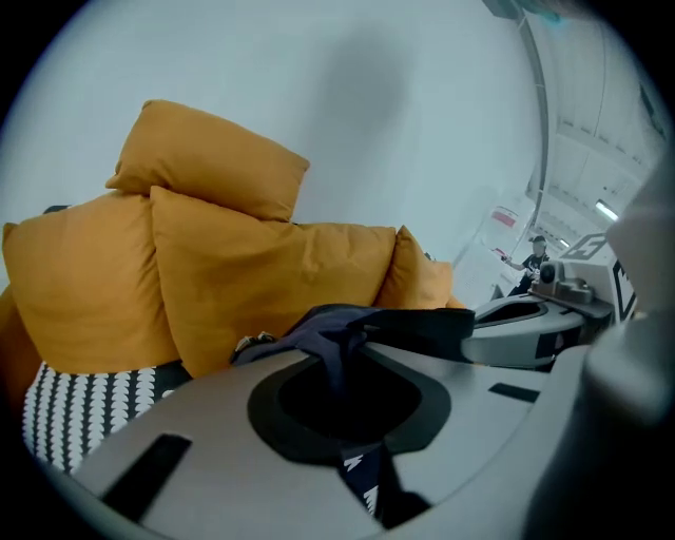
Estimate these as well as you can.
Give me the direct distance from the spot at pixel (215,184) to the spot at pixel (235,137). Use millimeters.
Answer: 90mm
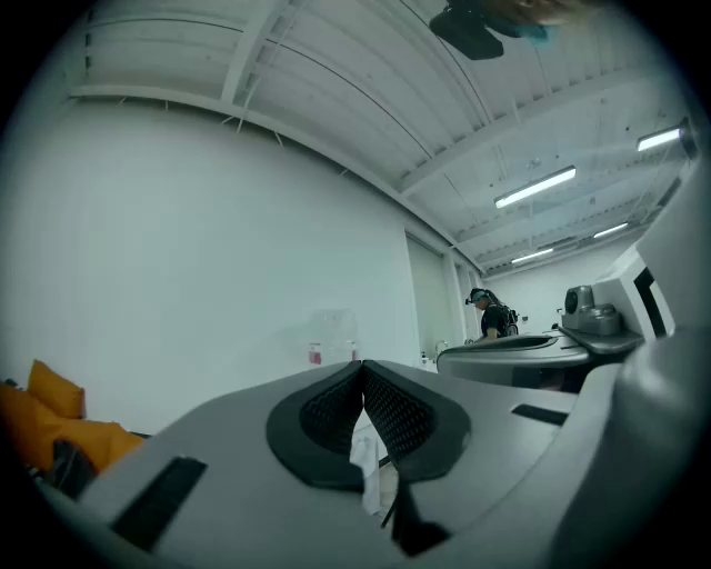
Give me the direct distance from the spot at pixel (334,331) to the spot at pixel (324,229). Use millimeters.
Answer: 800mm
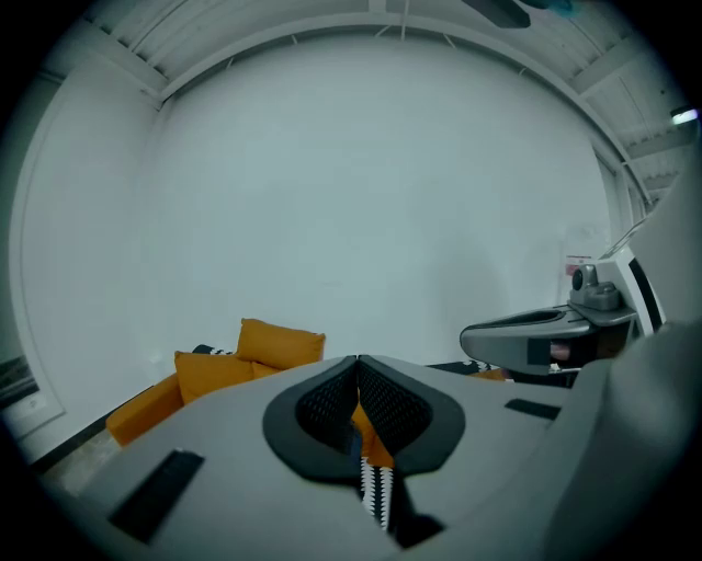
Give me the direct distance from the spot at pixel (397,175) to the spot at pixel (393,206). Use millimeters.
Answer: 138mm
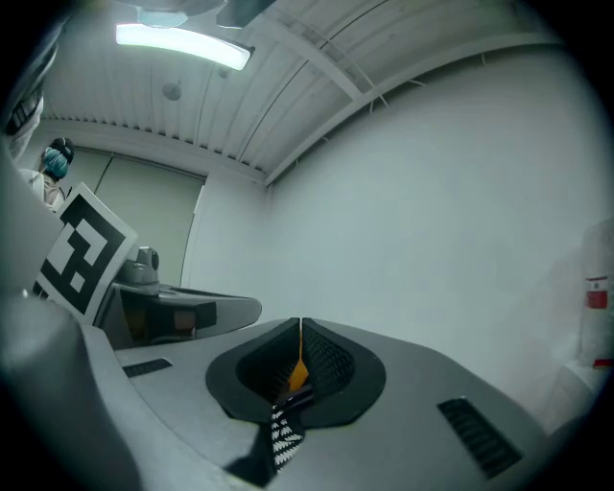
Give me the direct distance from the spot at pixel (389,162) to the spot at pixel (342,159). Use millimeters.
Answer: 514mm
